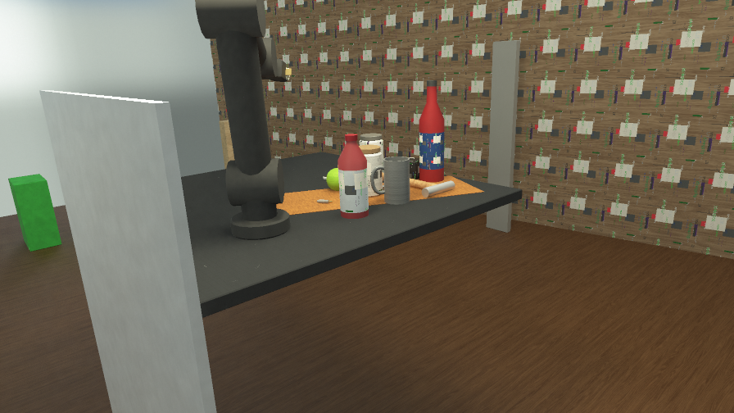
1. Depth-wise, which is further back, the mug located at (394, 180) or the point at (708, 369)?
The point at (708, 369) is the farther one.
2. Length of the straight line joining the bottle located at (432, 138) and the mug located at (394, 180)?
Roughly 0.27 m.
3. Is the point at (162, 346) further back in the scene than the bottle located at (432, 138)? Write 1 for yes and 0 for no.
0
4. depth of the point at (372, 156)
Approximately 1.29 m.
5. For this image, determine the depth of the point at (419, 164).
The depth is 1.52 m.
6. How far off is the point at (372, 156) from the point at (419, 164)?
It comes to 0.27 m.
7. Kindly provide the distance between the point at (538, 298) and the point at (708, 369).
Around 0.81 m, point to point.
